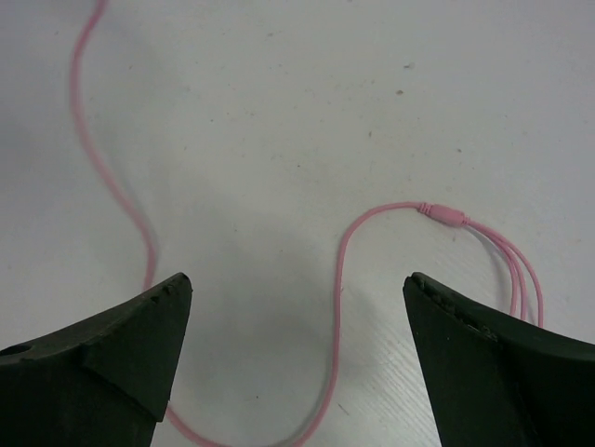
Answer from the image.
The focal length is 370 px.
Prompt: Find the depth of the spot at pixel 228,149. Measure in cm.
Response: 30.3

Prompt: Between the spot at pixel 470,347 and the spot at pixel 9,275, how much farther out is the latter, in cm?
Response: 19.2

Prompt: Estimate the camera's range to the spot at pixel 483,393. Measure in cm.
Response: 8.6

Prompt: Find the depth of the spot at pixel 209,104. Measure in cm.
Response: 31.5

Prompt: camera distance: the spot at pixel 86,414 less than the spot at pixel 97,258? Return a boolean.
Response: True

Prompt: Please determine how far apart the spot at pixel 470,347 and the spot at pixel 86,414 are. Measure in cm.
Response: 9.0

